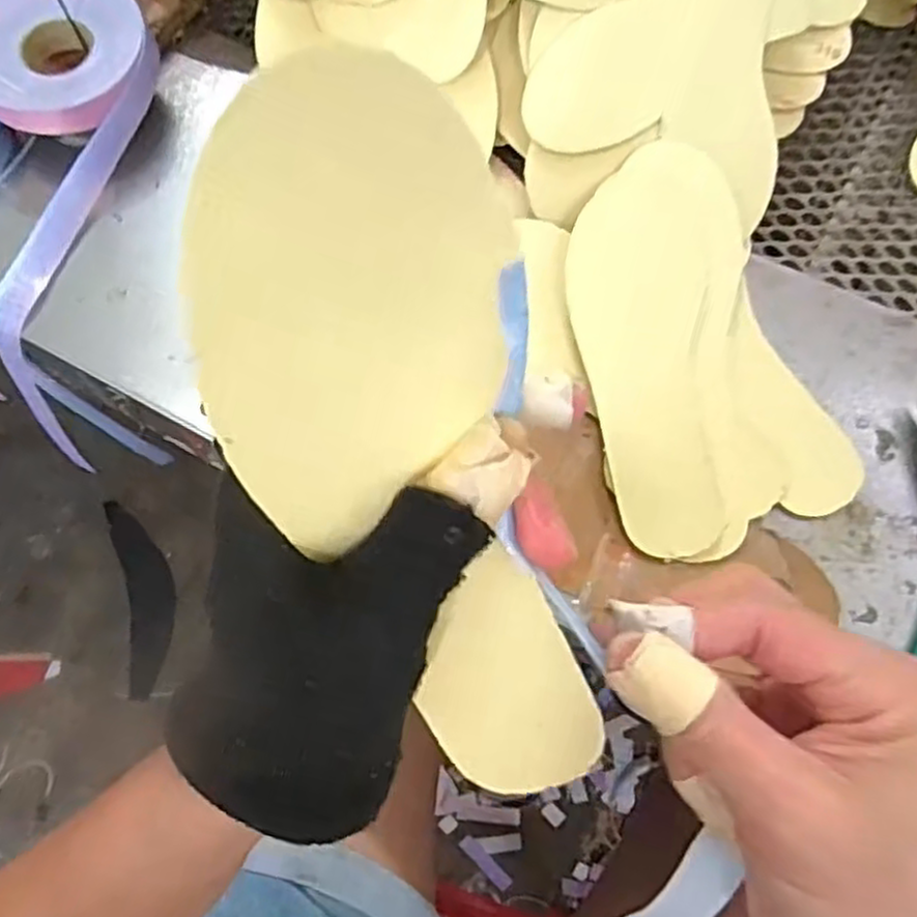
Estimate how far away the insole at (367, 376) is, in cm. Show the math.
Opposite edges: (343, 44), (473, 784)
Physical size ≈ 17.0 cm
Size in pixels = √((473 - 343)² + (784 - 44)²) = 751 px
Focal length ≈ 760 px
Distance from the camera = focal length · physical size / size in pixels = 760 · 17.0 / 751 = 17.2 cm
